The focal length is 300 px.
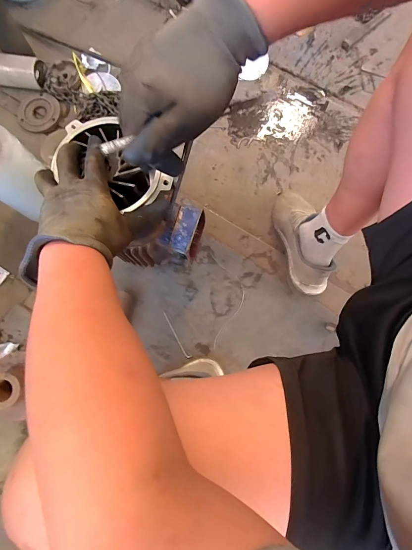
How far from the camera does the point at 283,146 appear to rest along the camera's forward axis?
92.3 cm

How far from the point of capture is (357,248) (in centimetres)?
83.2

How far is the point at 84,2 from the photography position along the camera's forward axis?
3.491 ft

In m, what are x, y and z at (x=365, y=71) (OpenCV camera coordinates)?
(0.530, -0.676, 0.997)

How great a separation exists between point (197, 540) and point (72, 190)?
35.8 centimetres

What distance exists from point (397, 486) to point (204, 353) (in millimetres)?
579

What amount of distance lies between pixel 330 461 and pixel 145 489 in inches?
8.60

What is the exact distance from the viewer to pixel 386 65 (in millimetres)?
989

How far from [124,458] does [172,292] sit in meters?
0.669

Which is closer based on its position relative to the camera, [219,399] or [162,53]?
[162,53]

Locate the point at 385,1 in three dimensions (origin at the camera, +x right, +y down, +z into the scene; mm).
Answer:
(139, -212, 233)

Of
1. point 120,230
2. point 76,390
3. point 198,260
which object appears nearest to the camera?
point 76,390

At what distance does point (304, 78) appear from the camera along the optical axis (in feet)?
3.186

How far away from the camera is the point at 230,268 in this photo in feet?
2.712

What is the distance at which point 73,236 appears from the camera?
1.011 feet

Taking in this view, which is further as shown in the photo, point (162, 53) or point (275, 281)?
point (275, 281)

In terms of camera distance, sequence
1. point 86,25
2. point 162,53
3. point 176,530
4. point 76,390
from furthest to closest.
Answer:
point 86,25 → point 162,53 → point 76,390 → point 176,530

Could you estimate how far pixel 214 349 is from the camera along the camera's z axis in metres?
0.782

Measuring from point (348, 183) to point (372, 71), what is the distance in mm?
753

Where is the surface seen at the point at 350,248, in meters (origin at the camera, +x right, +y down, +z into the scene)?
(0.402, -0.072, 0.838)

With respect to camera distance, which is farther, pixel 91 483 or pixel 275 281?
pixel 275 281

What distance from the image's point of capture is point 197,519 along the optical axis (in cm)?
13.9

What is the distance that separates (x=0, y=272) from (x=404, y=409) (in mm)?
965
